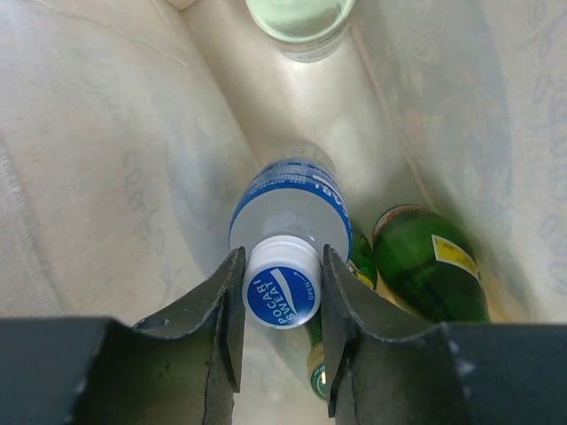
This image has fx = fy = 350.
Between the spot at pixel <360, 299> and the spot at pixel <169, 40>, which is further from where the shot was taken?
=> The spot at pixel <169, 40>.
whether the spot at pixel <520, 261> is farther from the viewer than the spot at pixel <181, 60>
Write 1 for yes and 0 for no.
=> 0
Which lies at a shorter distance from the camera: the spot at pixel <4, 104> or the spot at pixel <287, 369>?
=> The spot at pixel <4, 104>.
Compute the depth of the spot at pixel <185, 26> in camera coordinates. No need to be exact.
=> 28 centimetres.
